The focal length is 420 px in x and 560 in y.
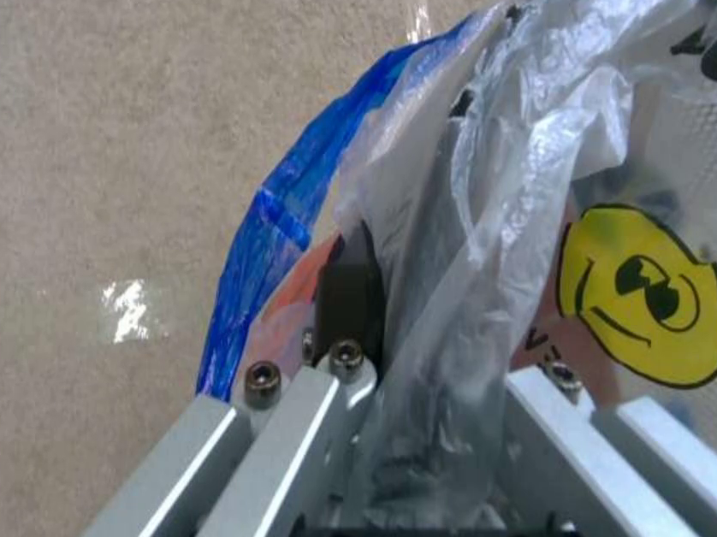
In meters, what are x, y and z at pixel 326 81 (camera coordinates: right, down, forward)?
(-0.037, -0.161, 0.475)

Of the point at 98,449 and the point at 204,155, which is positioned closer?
the point at 98,449

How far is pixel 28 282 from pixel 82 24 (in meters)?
0.202

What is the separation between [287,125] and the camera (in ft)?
1.472

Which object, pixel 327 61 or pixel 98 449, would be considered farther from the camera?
pixel 327 61

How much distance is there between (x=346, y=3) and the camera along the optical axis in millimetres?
505

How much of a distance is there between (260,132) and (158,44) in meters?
0.125

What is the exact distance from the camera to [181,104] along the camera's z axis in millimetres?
419

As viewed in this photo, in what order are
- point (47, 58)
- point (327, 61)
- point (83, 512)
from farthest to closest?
1. point (327, 61)
2. point (47, 58)
3. point (83, 512)

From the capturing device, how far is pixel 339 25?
49.6 centimetres

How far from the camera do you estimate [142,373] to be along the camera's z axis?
1.185 ft

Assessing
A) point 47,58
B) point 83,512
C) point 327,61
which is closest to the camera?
point 83,512

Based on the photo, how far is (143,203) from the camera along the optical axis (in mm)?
388

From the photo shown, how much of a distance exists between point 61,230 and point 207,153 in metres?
0.140

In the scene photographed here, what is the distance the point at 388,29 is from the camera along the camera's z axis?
1.697 feet

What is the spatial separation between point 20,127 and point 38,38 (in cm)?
7.3

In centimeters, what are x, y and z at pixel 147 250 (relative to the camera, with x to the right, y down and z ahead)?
(-19.7, -1.3, 38.2)

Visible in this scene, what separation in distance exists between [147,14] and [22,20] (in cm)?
11.3

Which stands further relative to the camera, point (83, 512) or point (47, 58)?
point (47, 58)

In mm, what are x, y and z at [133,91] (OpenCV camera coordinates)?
(-226, -134, 407)

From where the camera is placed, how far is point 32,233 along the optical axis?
14.02 inches

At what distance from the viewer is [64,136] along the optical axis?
379 millimetres

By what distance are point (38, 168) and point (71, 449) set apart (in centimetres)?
19.2
